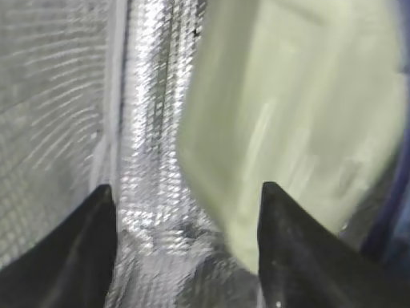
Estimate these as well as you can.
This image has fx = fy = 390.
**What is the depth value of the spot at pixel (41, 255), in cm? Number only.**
8.2

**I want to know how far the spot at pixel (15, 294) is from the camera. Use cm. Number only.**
6.8

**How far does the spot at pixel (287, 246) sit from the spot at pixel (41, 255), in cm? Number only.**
5.4

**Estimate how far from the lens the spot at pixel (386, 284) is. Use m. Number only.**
0.073

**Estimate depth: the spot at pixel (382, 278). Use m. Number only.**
0.075

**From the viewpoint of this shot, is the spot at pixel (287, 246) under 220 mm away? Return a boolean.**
true

